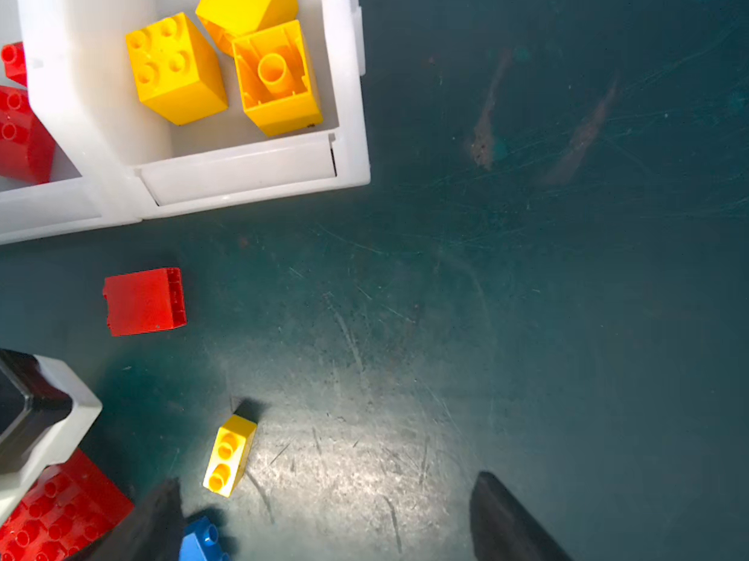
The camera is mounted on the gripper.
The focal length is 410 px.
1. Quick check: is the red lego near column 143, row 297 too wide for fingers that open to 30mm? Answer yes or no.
yes
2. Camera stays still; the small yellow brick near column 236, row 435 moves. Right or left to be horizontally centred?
right
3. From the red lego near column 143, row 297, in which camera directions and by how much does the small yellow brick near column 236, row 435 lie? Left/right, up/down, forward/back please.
right: 54mm, down: 67mm, back: 11mm
